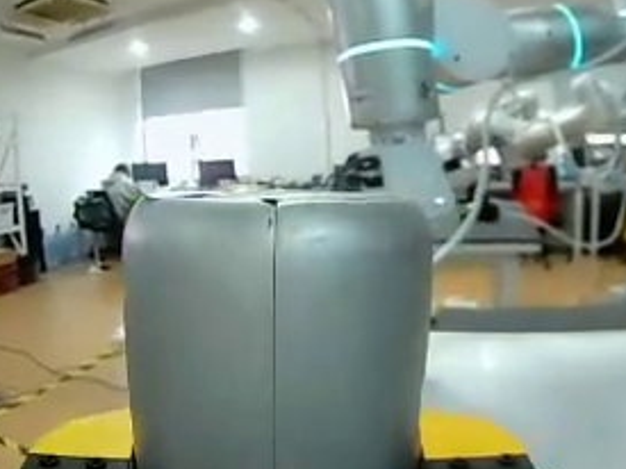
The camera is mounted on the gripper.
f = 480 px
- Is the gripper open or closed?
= It looks closed
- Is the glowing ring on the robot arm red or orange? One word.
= Cyan
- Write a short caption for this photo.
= A wrist camera's view past a grey gripper into a bright lab with robot arms and desks.
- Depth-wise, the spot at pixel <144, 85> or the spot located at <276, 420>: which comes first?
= spot located at <276, 420>
